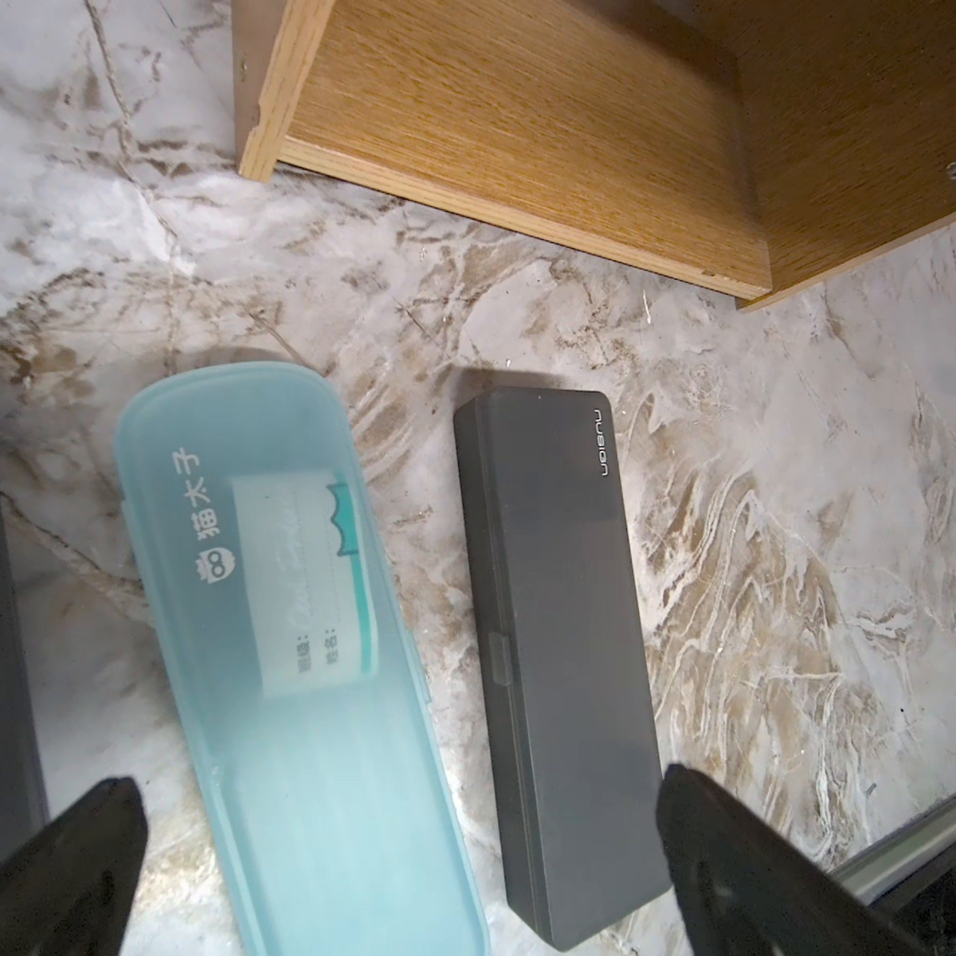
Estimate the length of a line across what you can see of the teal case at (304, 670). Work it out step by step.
Physical span ≈ 7.5 cm
Edge pixels: (177, 706), (412, 641)
Span in the image = √((412 − 177)² + (706 − 641)²) = 244 px
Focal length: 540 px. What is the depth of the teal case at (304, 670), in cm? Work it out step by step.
Depth = focal length × physical span / span in the image = 540 × 7.5 / 244 = 16.6 cm
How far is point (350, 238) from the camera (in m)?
0.21
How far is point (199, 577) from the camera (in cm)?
15.5
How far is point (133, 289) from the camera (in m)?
0.17
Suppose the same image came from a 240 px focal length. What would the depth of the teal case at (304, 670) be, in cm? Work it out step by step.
Depth = focal length × physical span / span in the image = 240 × 7.5 / 244 = 7.4 cm
